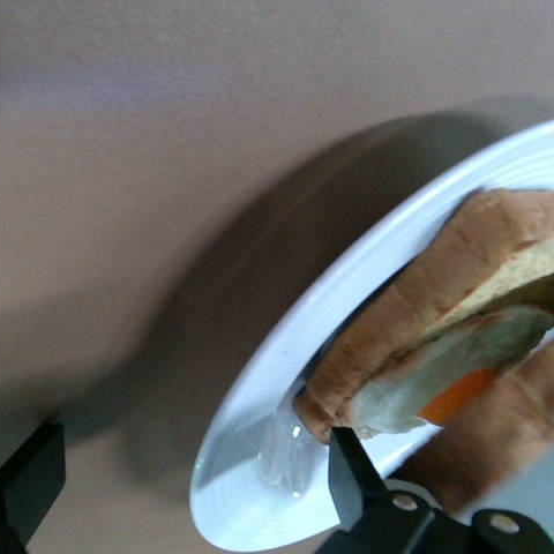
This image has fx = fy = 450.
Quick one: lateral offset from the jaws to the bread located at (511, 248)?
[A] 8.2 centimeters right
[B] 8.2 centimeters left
[A] 8.2 centimeters right
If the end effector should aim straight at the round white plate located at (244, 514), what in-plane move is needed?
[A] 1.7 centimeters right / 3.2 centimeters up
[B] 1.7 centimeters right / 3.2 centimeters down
[B] 1.7 centimeters right / 3.2 centimeters down
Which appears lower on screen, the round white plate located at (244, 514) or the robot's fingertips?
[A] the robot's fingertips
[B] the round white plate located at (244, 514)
[B] the round white plate located at (244, 514)
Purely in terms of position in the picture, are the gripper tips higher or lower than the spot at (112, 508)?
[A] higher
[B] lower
[A] higher
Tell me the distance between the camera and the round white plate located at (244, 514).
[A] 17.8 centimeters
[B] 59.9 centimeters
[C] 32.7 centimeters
[A] 17.8 centimeters
